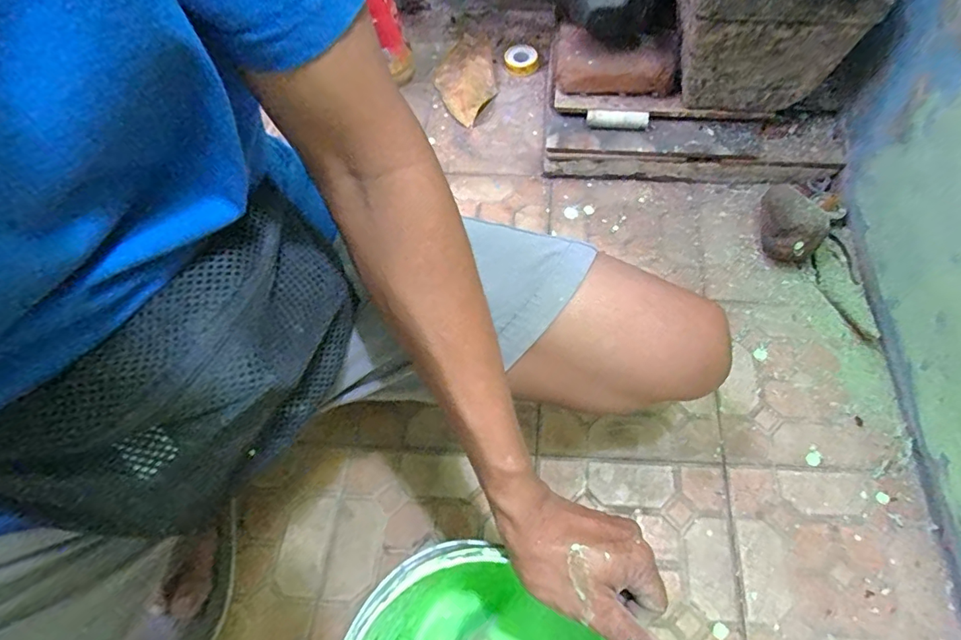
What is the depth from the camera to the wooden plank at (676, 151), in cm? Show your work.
Edge pixels: (544, 145), (845, 151)
Actual span parallel to the image plane ≈ 41.9 cm
Span in the image = √((845 − 544)² + (151 − 145)²) = 301 px
Focal length ≈ 500 px
Distance from the camera = focal length × actual span ÷ span in the image = 500 × 41.9 ÷ 301 = 69.6 cm
